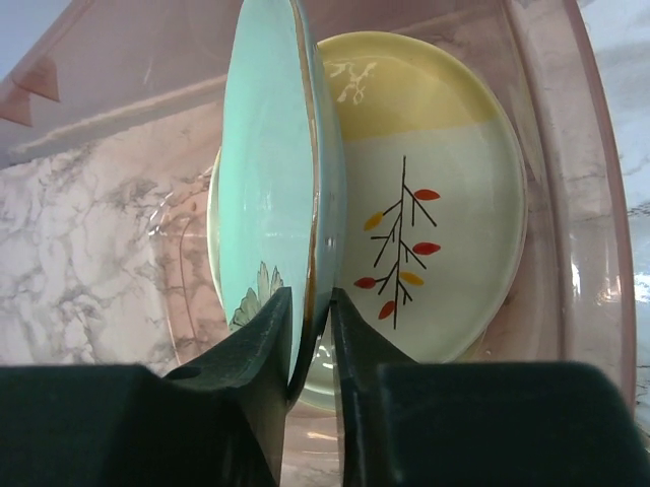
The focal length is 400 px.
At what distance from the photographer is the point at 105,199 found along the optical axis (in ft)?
1.59

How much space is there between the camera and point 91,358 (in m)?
0.49

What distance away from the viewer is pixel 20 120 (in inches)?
11.08

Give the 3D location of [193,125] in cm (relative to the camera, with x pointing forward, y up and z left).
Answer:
(39.9, 12.1, 13.5)

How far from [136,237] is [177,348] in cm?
13.7

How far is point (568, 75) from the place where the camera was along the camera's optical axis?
22.5 centimetres

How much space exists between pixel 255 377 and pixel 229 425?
0.050 feet

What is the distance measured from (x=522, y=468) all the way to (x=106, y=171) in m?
0.55

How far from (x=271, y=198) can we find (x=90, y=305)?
41.1cm

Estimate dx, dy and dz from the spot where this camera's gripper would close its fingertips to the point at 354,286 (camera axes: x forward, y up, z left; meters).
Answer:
(0.077, -0.003, -0.021)

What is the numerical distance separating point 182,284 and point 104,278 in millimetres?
148

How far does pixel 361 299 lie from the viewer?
0.22 metres

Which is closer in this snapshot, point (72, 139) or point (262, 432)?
point (262, 432)

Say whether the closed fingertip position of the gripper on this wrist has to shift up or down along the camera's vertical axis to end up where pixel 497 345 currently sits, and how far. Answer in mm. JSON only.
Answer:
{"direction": "down", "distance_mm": 41}

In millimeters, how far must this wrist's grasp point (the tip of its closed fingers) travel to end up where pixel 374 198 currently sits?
91

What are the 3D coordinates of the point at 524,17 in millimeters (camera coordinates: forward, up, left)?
(239, 138, -119)

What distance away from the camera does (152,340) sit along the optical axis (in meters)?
0.42

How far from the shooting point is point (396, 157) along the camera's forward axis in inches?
8.44

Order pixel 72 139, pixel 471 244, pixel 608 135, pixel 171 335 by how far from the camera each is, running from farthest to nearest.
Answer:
pixel 72 139 → pixel 171 335 → pixel 608 135 → pixel 471 244

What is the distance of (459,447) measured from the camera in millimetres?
30

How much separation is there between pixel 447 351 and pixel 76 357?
50.4cm

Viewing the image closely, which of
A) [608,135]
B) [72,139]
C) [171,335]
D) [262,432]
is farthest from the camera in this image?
[72,139]

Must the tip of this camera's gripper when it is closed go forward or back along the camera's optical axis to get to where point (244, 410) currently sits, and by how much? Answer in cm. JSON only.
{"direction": "back", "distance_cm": 7.8}

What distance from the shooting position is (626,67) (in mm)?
211

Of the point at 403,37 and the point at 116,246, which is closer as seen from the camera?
the point at 403,37

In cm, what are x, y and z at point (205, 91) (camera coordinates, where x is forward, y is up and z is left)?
(39.2, 15.2, 12.1)
